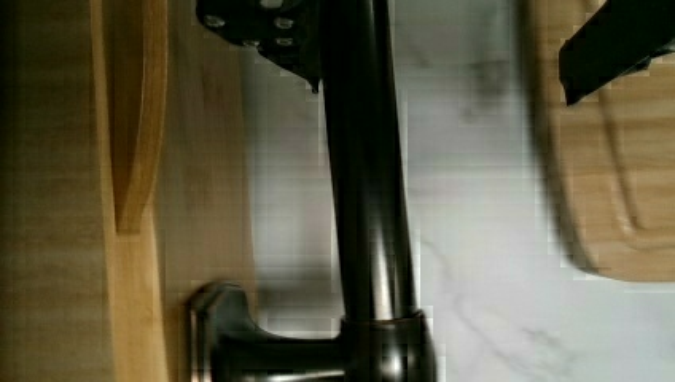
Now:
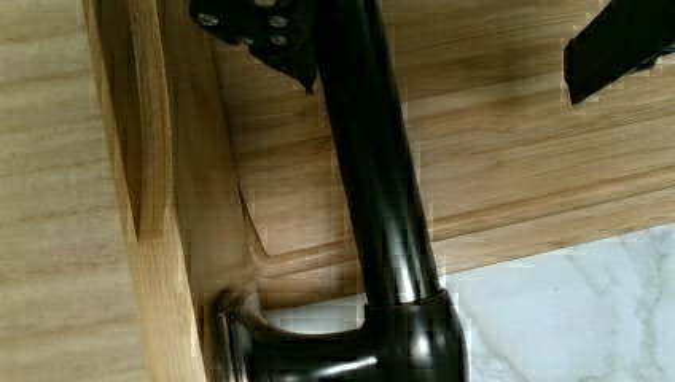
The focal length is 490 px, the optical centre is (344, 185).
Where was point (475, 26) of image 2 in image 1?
out of view
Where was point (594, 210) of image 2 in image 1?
out of view
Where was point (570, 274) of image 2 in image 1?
out of view
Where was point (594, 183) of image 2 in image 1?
out of view
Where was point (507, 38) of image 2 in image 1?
out of view
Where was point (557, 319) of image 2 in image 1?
out of view
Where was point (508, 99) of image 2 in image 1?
out of view
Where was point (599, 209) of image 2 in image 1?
out of view
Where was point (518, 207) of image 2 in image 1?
out of view
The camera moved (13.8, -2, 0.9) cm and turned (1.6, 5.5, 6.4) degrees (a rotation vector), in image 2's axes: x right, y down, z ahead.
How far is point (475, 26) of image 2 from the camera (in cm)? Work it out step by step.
In image 1: out of view, so can't triangulate
Depth by eye ≈ 22.6 cm
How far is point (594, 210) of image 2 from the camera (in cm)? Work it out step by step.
In image 1: out of view, so can't triangulate
Depth by eye ≈ 22.3 cm
